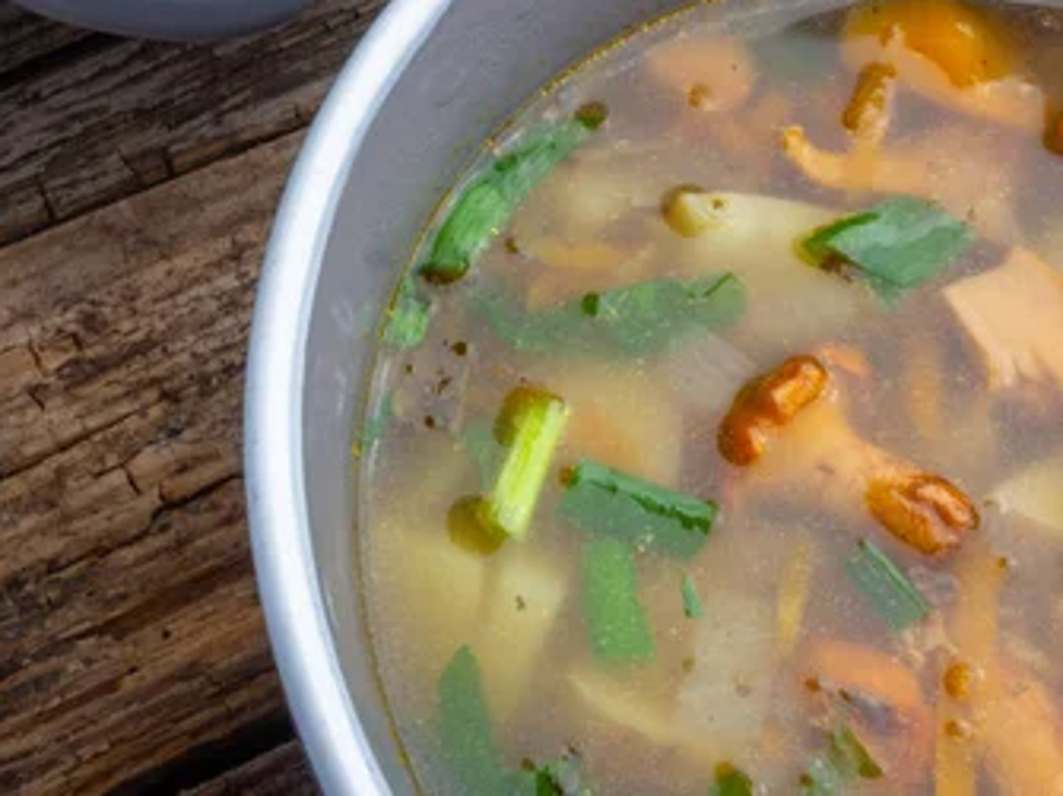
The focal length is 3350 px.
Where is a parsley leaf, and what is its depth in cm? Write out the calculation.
Position in the image: (893, 245)
Edges: (801, 248), (969, 239)
Size in the image = √((969 − 801)² + (248 − 239)²) = 168 px
Actual size ≈ 2.1 cm
Distance from the camera = focal length × actual size ÷ size in the image = 3350 × 2.1 ÷ 168 = 41.9 cm
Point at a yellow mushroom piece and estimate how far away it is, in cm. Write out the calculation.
Position in the image: (947, 55)
Edges: (851, 11), (1045, 106)
Size in the image = √((1045 − 851)² + (106 − 11)²) = 216 px
Actual size ≈ 2.8 cm
Distance from the camera = focal length × actual size ÷ size in the image = 3350 × 2.8 ÷ 216 = 43.4 cm
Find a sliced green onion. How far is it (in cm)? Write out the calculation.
Position in the image: (620, 318)
Edges: (490, 328), (744, 306)
Size in the image = √((744 − 490)² + (328 − 306)²) = 255 px
Actual size ≈ 3.2 cm
Distance from the camera = focal length × actual size ÷ size in the image = 3350 × 3.2 ÷ 255 = 42.0 cm
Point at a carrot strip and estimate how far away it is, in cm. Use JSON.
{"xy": [959, 721], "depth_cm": 40.2}
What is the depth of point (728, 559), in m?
0.41
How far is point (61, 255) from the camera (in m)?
0.46
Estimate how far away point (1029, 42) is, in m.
0.43
